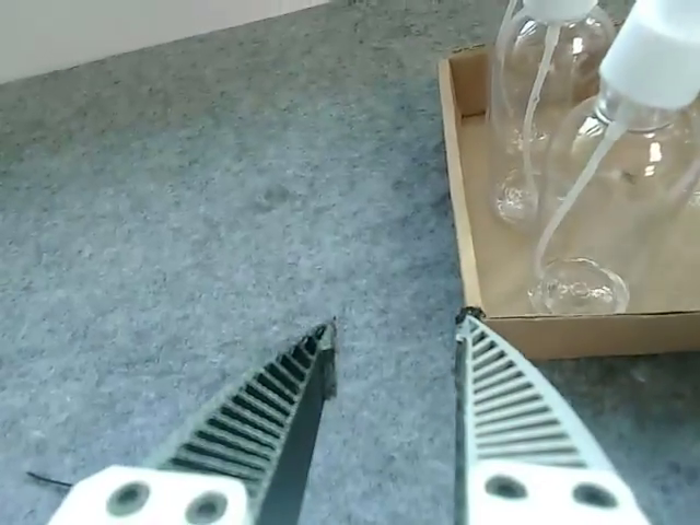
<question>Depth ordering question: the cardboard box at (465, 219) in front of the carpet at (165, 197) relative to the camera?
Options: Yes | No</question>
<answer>Yes</answer>
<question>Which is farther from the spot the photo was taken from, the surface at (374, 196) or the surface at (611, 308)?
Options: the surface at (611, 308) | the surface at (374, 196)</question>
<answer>the surface at (374, 196)</answer>
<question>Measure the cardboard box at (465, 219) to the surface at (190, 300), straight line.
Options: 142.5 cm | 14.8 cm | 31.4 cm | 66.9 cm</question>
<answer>14.8 cm</answer>
